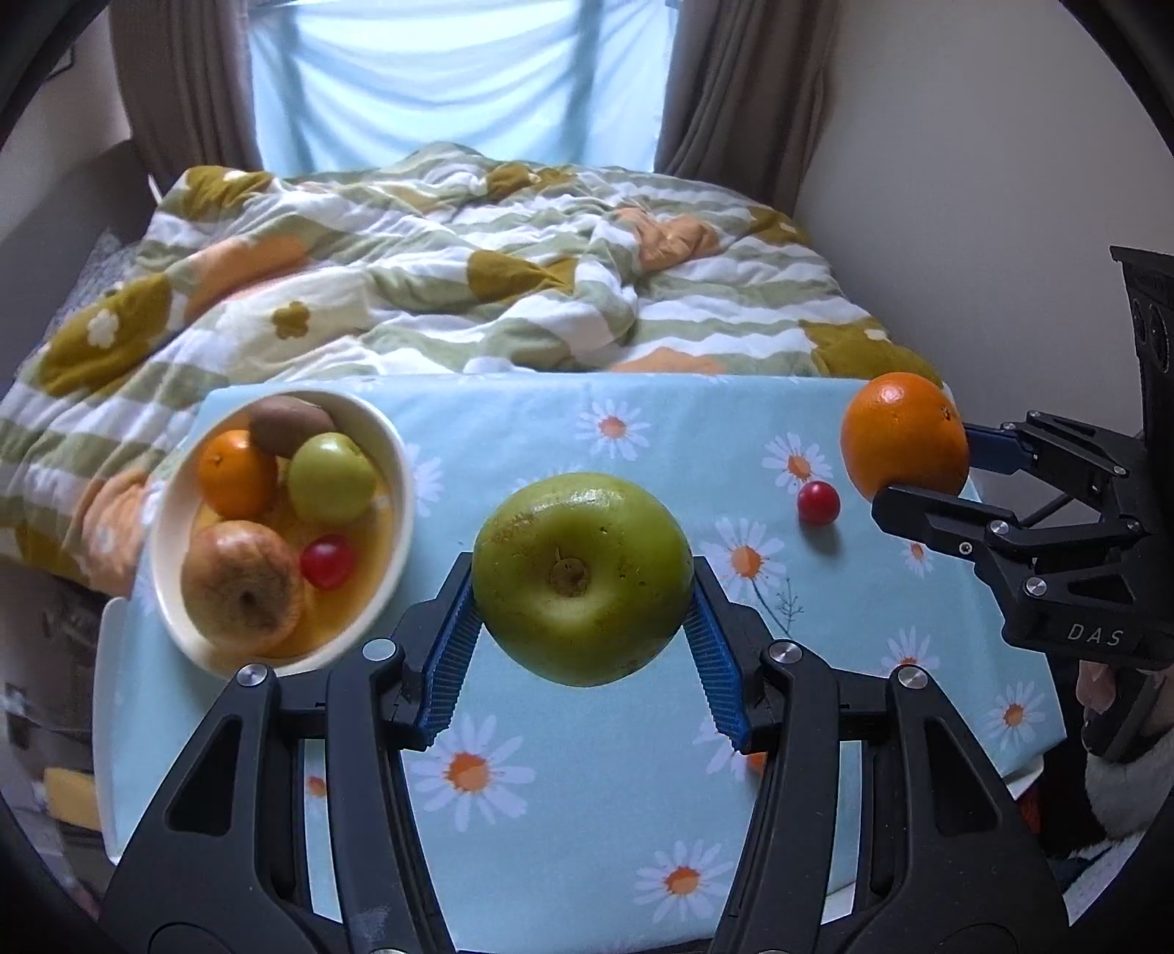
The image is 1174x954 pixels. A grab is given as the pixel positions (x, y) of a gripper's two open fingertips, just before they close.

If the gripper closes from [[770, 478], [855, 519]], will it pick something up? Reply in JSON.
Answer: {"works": true}

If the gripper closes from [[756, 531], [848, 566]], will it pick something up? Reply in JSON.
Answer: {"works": false, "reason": "misses"}

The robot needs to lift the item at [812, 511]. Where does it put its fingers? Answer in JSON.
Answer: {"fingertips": [[801, 548], [817, 475]]}

